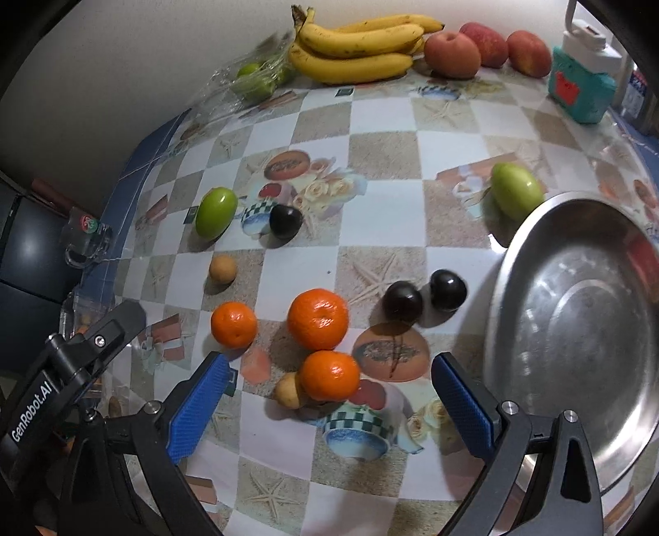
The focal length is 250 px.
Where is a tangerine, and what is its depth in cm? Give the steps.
Location: (316, 319)
Edge pixels: (317, 288), (317, 350)
Span in the image = 350 - 288 = 62 px
Actual span ≈ 3.9 cm
Depth = focal length × actual span / span in the image = 250 × 3.9 / 62 = 15.7 cm
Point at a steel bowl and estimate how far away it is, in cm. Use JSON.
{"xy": [538, 345], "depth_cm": 12.7}
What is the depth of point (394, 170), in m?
0.20
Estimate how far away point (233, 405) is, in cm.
18.6
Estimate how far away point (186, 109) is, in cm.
43.1
